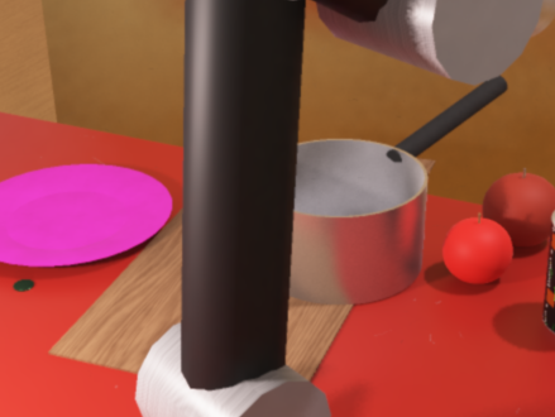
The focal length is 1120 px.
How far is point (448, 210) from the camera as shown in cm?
122.8

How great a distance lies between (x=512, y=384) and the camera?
0.96 meters

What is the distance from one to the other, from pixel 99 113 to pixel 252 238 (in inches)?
48.55

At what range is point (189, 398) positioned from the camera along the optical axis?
73.0cm

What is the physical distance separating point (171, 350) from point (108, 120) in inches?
45.21

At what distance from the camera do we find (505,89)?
1.22 meters

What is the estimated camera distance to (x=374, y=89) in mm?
1605

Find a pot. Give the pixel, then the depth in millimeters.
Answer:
(362, 186), 1182 millimeters

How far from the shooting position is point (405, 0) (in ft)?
2.04

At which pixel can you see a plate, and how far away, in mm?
(65, 215), 1228 mm

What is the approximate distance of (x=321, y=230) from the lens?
102.7 cm

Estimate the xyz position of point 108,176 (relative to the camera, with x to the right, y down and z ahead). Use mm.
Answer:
(-197, -37, 1294)

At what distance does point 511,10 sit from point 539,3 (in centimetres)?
2.4

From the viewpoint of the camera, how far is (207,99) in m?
0.64

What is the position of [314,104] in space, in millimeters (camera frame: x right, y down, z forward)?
(54, -154, 1662)

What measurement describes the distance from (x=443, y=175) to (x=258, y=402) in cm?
96.0
